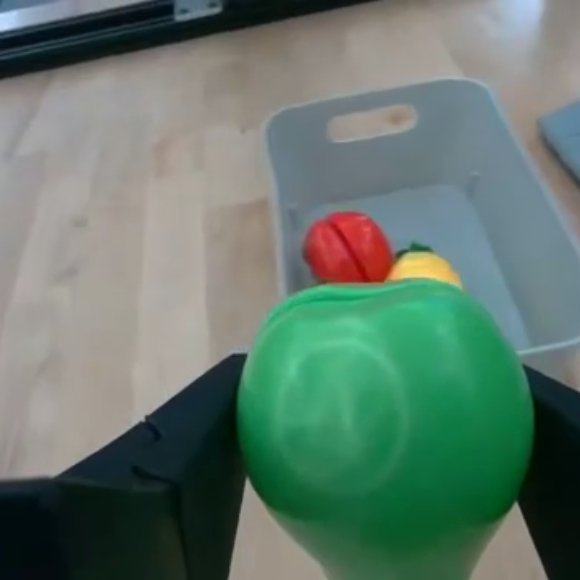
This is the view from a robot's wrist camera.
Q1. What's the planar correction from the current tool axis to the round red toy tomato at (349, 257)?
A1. Left 0.4 cm, then down 2.5 cm

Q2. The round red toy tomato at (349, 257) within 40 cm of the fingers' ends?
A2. Yes

